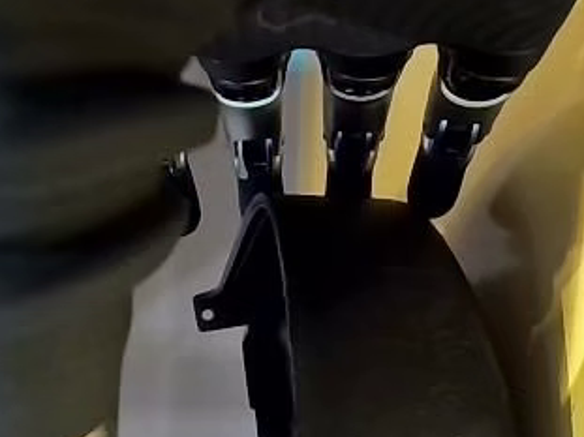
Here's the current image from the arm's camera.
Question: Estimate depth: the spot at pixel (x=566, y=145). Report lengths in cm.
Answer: Roughly 16.5 centimetres

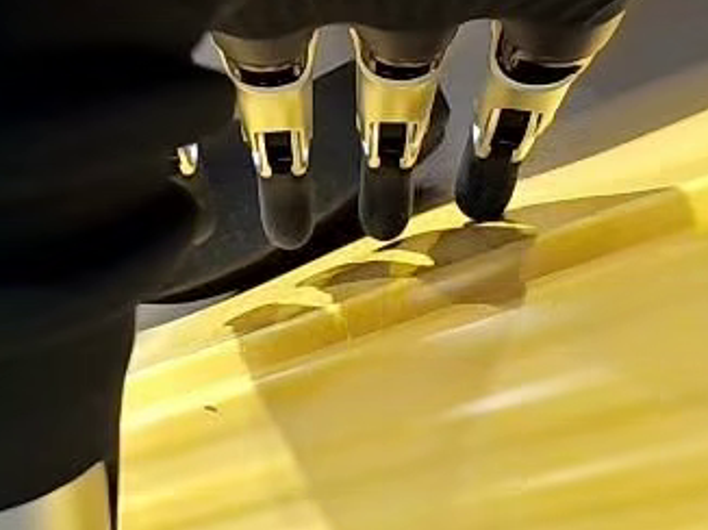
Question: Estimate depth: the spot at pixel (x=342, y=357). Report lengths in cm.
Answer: Roughly 10.6 centimetres

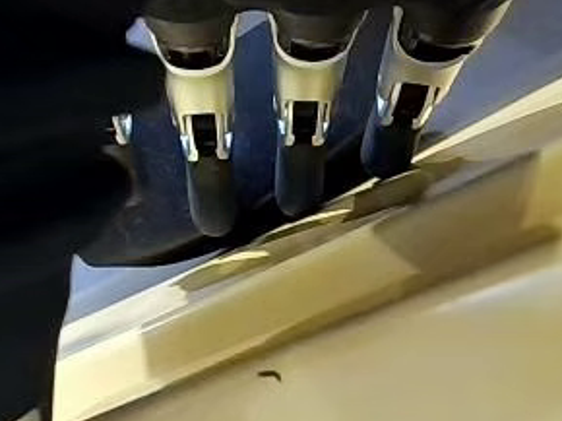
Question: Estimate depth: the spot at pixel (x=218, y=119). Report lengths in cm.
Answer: Roughly 16.3 centimetres

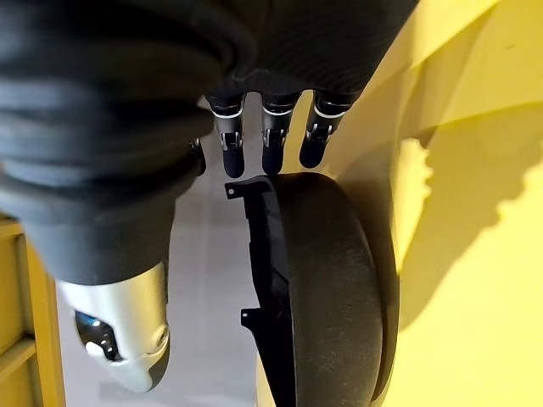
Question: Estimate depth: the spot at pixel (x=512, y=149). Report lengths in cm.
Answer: Roughly 10.2 centimetres

